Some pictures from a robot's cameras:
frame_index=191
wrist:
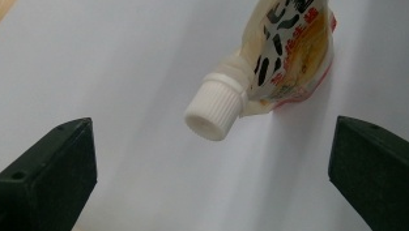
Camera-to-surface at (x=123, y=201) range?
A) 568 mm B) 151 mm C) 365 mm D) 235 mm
D) 235 mm
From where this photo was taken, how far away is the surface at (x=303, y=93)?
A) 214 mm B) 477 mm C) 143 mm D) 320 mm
A) 214 mm
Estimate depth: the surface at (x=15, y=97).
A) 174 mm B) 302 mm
B) 302 mm
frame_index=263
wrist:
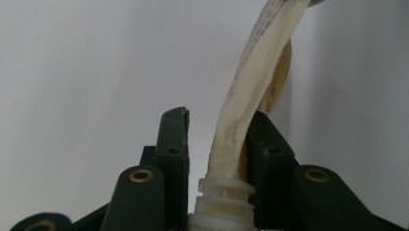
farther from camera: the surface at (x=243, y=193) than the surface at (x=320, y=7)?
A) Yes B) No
B) No
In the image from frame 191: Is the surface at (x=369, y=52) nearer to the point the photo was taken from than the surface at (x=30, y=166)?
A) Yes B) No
B) No
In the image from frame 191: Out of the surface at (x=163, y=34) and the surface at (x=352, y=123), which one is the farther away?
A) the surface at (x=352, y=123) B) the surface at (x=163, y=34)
B) the surface at (x=163, y=34)
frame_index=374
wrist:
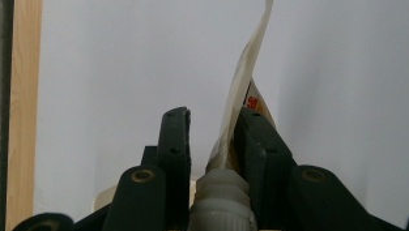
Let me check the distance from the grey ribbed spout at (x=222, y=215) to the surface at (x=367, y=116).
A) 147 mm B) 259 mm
B) 259 mm
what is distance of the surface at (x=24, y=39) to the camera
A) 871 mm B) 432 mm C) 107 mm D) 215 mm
B) 432 mm
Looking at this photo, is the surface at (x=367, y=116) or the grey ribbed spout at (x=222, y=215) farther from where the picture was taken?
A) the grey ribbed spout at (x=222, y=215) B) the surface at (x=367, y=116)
B) the surface at (x=367, y=116)
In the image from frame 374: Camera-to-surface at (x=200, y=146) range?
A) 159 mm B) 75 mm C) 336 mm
C) 336 mm
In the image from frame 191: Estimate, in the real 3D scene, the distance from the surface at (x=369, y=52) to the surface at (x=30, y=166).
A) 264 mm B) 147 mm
A) 264 mm
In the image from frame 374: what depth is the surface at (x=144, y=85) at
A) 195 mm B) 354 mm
B) 354 mm
